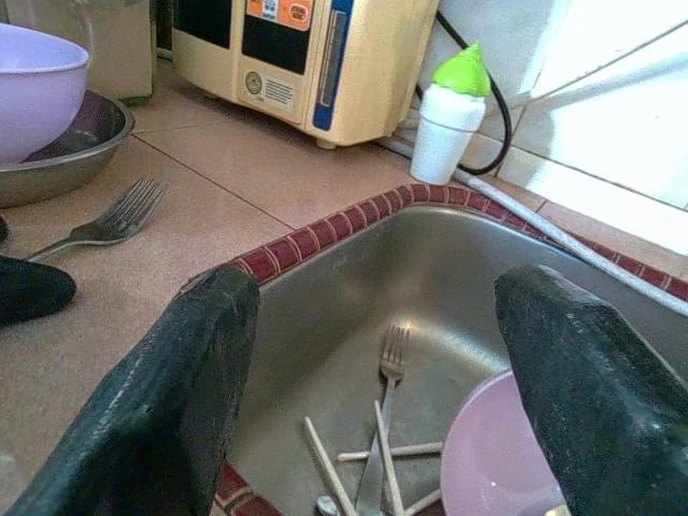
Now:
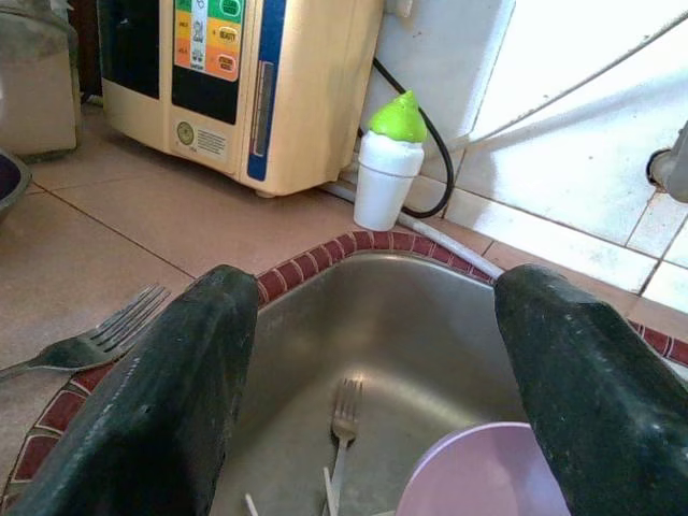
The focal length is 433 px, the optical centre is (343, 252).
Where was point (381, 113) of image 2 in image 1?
[445, 67]
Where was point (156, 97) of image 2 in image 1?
[226, 46]
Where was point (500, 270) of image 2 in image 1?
[553, 228]
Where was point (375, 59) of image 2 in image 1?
[438, 12]
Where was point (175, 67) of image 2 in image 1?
[247, 16]
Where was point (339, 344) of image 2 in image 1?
[391, 291]
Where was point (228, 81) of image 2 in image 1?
[299, 30]
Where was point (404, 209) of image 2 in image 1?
[460, 165]
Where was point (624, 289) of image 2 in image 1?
[679, 253]
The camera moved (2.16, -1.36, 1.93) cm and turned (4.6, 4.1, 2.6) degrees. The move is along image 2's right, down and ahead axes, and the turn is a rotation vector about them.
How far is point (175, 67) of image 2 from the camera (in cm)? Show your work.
Match in image 1: (247, 16)
Lens distortion: small
Without the rotation = (247, 16) rotated by (-4.6, -4.1, -2.6) degrees = (209, 60)
Disparity in x = 209 - 175 = 34 px
Pixels from centre = 209 - 343 = -134 px
Depth = (focal length · move right - pixels from centre · move ahead) / disparity = (433 · 2.16 - (-134) · 1.93) / 34 = (935.28 - (-258.62)) / 34 = 1193.9 / 34 = 35.1 cm
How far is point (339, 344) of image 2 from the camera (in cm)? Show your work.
Match in image 1: (391, 291)
Lens distortion: small
Without the rotation = (391, 291) rotated by (-4.6, -4.1, -2.6) degrees = (363, 325)
Disparity in x = 363 - 339 = 24 px
Pixels from centre = 363 - 343 = 20 px
Depth = (focal length · move right - pixels from centre · move ahead) / disparity = (433 · 2.16 - 20 · 1.93) / 24 = (935.28 - 38.6) / 24 = 896.68 / 24 = 37.4 cm
